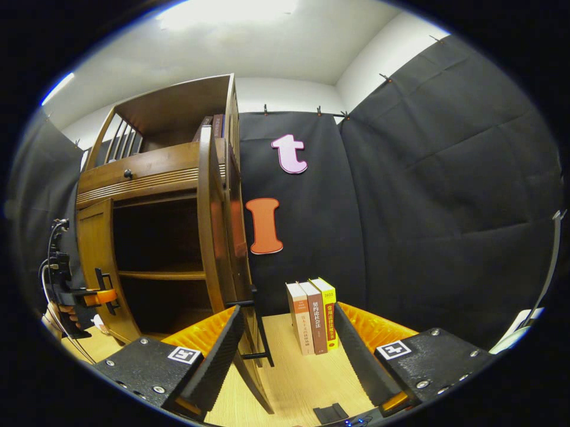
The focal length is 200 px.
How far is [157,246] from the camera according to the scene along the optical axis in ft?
2.401

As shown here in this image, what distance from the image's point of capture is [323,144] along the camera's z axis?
1159mm

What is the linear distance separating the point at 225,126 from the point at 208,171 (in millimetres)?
425

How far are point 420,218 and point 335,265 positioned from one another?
1.788ft

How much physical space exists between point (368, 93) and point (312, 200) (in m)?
1.579

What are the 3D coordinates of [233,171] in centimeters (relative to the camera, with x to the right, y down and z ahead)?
(-16.1, -15.2, 56.6)

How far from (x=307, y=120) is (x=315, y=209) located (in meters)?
0.747

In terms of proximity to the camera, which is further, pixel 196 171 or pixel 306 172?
pixel 306 172

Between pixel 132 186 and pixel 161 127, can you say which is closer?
pixel 132 186

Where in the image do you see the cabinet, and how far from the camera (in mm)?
[152,178], 412 mm

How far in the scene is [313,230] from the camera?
102.8 cm

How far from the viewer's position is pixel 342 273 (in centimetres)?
99.6

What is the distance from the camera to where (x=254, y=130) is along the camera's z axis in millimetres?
1097

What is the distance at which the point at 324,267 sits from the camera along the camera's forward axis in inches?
39.18

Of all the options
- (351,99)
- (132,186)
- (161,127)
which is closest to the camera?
(132,186)

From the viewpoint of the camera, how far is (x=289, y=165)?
42.52 inches

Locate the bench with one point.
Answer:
(307, 379)

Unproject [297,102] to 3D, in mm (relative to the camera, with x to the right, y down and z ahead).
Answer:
(148, -1466, 1857)

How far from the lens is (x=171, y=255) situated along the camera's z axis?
0.742 m
